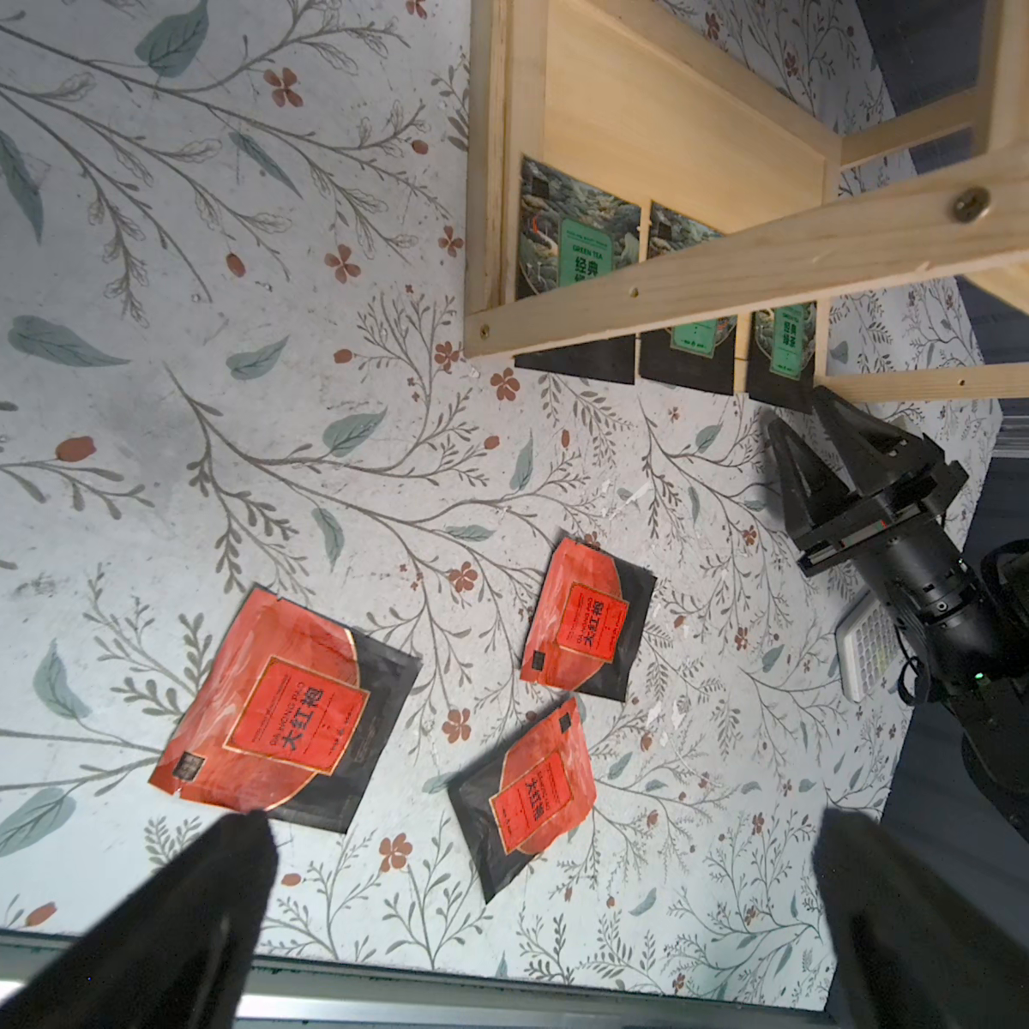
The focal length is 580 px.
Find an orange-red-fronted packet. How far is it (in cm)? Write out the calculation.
Position in the image: (290, 719)
Edge pixels: (203, 685), (376, 762)
Apparent span = sqrt((376 - 203)**2 + (762 - 685)**2) = 189 px
Physical span ~ 8.4 cm
Distance from the camera = focal length * physical span / apparent span = 580 * 8.4 / 189 = 25.8 cm
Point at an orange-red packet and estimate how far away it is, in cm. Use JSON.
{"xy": [598, 591], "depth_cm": 34.8}
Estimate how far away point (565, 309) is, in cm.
22.0
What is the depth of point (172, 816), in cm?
22.8
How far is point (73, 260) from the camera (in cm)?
19.4
